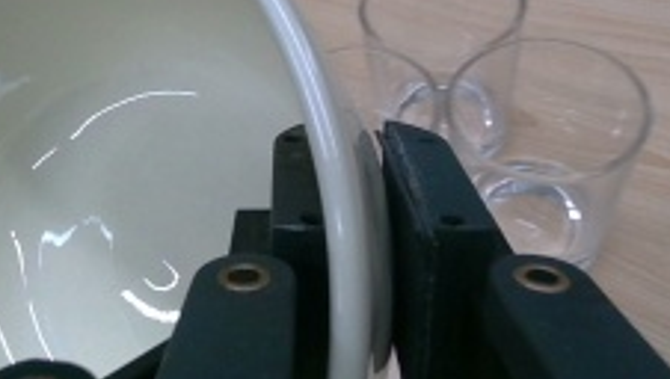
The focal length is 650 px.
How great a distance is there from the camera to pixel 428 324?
7.7cm

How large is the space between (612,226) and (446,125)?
11.2 centimetres

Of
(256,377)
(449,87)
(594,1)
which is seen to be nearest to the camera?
(256,377)

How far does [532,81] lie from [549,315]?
0.234 metres

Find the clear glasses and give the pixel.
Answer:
(505, 102)

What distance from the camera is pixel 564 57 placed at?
26.5 centimetres

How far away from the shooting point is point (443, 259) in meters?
0.074

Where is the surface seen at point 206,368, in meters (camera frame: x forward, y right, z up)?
(0.057, -0.011, -0.015)

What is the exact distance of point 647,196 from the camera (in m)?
0.308

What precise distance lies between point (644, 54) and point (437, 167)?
323 millimetres

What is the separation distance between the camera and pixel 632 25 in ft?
1.237

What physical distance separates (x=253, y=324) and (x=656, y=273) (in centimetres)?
26.6

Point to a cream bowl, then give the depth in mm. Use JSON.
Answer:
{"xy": [1, 179], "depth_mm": 168}

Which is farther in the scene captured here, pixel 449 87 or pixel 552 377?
pixel 449 87

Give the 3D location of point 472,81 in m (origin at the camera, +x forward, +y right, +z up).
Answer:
(0.265, 0.056, 0.045)

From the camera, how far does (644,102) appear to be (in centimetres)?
23.5

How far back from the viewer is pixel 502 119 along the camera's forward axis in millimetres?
297

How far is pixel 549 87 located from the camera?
277 millimetres

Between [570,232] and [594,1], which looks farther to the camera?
[594,1]
